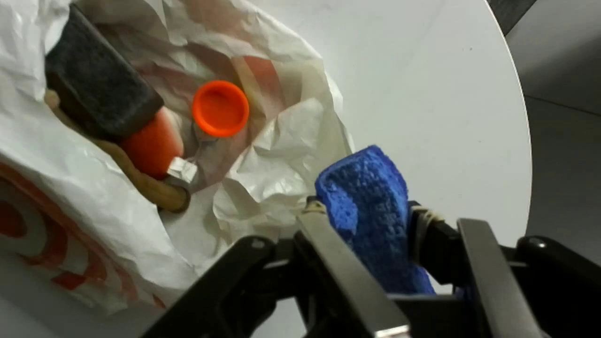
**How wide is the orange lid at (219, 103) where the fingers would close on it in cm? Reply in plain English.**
Looks like 5.1 cm.

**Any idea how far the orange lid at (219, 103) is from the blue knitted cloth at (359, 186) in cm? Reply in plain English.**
About 20.5 cm, straight-line.

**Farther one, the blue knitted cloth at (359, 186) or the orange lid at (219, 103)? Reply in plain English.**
That would be the orange lid.

